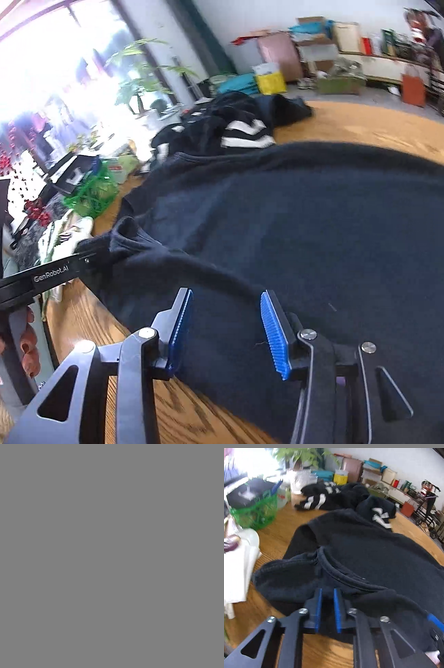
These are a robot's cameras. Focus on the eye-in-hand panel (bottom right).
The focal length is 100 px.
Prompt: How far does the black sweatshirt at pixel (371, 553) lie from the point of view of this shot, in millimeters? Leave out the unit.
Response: 207

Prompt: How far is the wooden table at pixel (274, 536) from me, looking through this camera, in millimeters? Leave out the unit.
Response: 200

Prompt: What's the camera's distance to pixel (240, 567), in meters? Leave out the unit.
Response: 0.121

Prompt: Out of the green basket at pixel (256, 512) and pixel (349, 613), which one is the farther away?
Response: green basket at pixel (256, 512)

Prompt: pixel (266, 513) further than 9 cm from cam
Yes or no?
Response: Yes.

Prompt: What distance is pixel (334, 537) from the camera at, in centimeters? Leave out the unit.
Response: 20.8

